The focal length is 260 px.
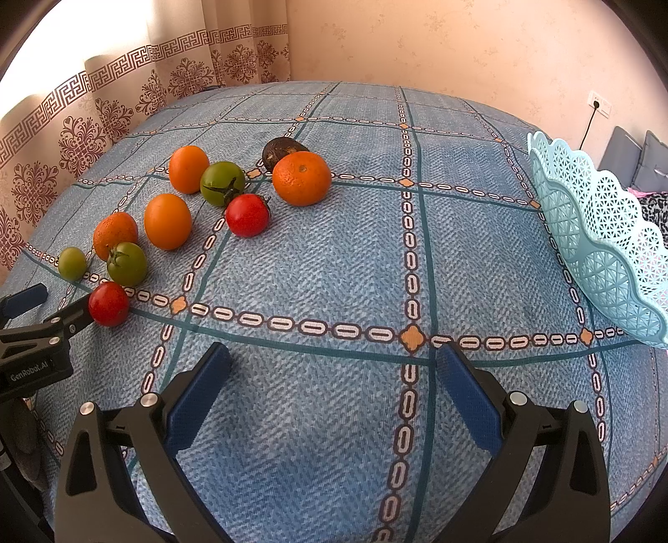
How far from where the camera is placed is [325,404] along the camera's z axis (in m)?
0.097

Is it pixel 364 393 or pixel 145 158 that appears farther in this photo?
pixel 145 158

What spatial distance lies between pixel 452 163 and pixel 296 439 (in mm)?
247

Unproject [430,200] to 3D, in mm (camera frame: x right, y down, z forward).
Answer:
(74, -55, 175)

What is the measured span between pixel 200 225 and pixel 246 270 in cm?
6.1

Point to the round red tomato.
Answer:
(109,304)

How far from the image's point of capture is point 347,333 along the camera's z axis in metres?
0.117

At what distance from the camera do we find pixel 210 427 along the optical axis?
8.9 cm

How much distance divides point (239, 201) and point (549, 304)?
204 mm

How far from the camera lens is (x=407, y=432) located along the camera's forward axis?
0.291ft

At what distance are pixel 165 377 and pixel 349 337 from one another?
9.6 centimetres

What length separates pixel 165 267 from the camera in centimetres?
14.3

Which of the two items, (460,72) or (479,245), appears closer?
(479,245)

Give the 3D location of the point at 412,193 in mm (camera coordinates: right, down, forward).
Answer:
(62, -61, 180)

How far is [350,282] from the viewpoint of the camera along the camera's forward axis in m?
0.134

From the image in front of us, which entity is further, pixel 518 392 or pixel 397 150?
pixel 397 150

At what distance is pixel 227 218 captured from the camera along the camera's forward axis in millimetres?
147

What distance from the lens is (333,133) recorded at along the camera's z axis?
24.5cm
